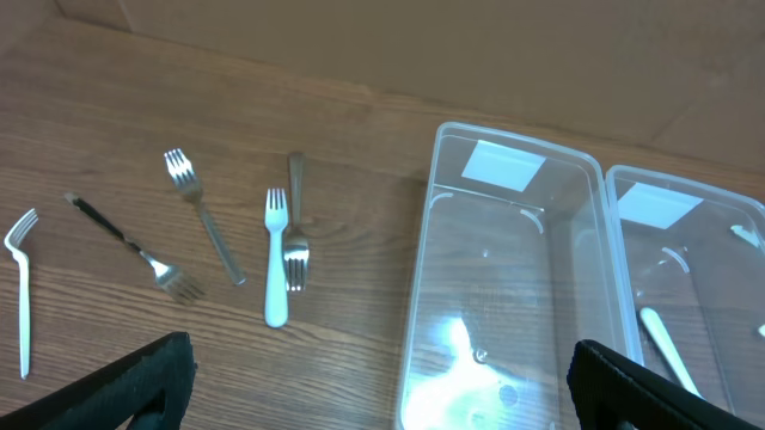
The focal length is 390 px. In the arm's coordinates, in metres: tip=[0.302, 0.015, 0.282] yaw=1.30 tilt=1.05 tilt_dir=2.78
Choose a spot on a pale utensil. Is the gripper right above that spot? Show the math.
Pale utensil: pixel (173, 281)
Going straight down, the gripper lands: below the picture
Error right in the picture ~ -0.166 m
Error up in the picture ~ 0.134 m
Picture right, in the arm's axes = (cos(yaw), sin(yaw)) = (cos(1.30), sin(1.30)) = (0.267, 0.964)
Picture up, in the arm's axes = (-sin(yaw), cos(yaw)) = (-0.964, 0.267)
Move = error right * picture right + error up * picture up = -0.166 * (0.267, 0.964) + 0.134 * (-0.964, 0.267) = (-0.173, -0.124) m
New position = tip + move = (0.302, 0.015) + (-0.173, -0.124) = (0.129, -0.109) m
Distance to move = sqrt((-0.173)**2 + (-0.124)**2) = 0.213 m
Lined up (within 0.02 m)? 0.213 >= 0.02, so no
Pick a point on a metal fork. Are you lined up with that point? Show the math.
Metal fork: pixel (187, 180)
Going straight down, the gripper lands: below the picture
Error right in the picture ~ -0.185 m
Error up in the picture ~ 0.256 m
Picture right, in the arm's axes = (cos(yaw), sin(yaw)) = (cos(1.30), sin(1.30)) = (0.267, 0.964)
Picture up, in the arm's axes = (-sin(yaw), cos(yaw)) = (-0.964, 0.267)
Move = error right * picture right + error up * picture up = -0.185 * (0.267, 0.964) + 0.256 * (-0.964, 0.267) = (-0.296, -0.110) m
New position = tip + move = (0.302, 0.015) + (-0.296, -0.110) = (0.006, -0.095) m
Distance to move = sqrt((-0.296)**2 + (-0.110)**2) = 0.316 m
Lined up (within 0.02 m)? 0.316 >= 0.02, so no
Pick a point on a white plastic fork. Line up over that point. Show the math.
White plastic fork: pixel (277, 215)
Going straight down, the gripper lands: below the picture
Error right in the picture ~ -0.076 m
Error up in the picture ~ 0.219 m
Picture right, in the arm's axes = (cos(yaw), sin(yaw)) = (cos(1.30), sin(1.30)) = (0.267, 0.964)
Picture up, in the arm's axes = (-sin(yaw), cos(yaw)) = (-0.964, 0.267)
Move = error right * picture right + error up * picture up = -0.076 * (0.267, 0.964) + 0.219 * (-0.964, 0.267) = (-0.231, -0.015) m
New position = tip + move = (0.302, 0.015) + (-0.231, -0.015) = (0.071, 0.000) m
Distance to move = sqrt((-0.231)**2 + (-0.015)**2) = 0.231 m
Already lined up (within 0.02 m)? 0.231 >= 0.02, so no
